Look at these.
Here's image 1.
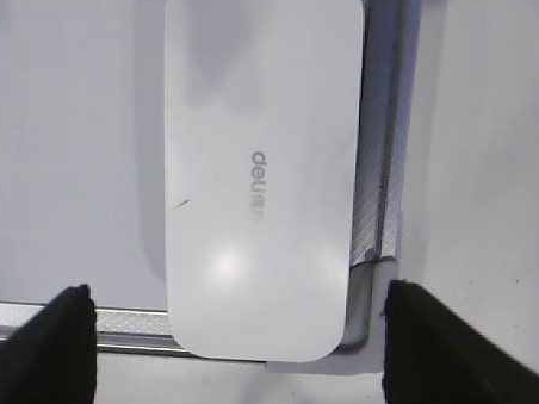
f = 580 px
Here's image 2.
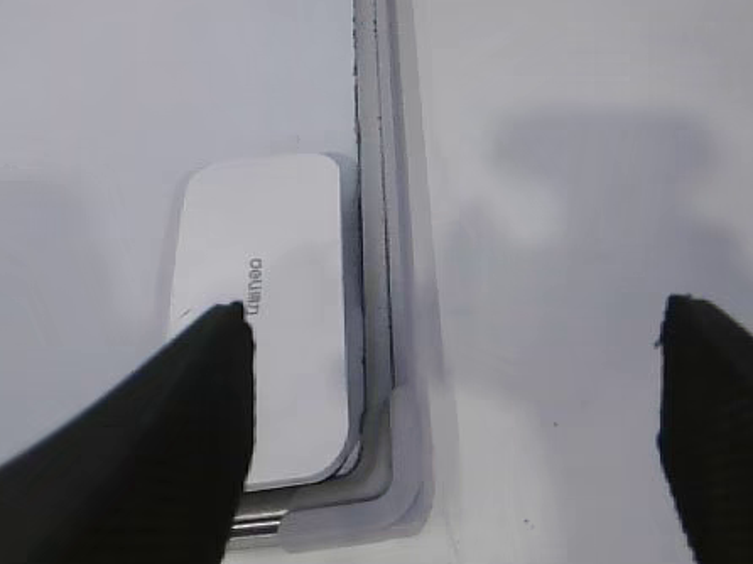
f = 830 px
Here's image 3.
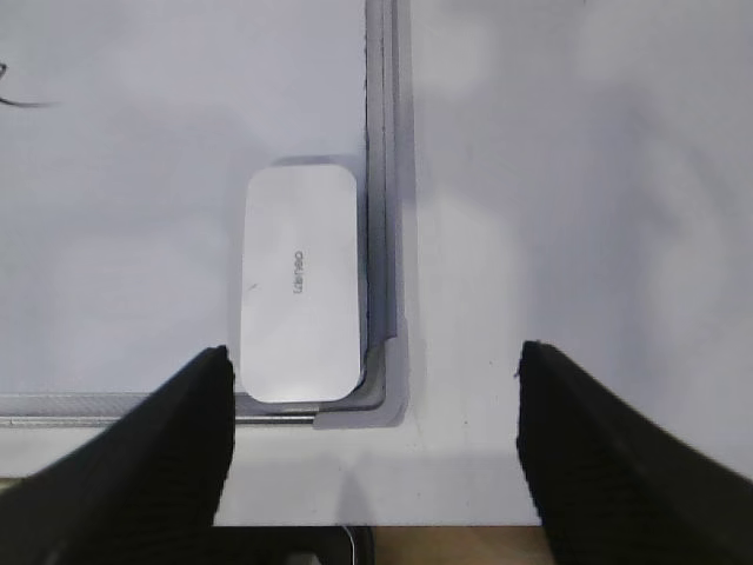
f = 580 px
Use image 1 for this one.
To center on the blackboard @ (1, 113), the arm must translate left.
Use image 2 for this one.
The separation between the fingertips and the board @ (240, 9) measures 0.359 meters.
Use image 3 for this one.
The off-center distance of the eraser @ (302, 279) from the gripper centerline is 0.034 meters to the left.
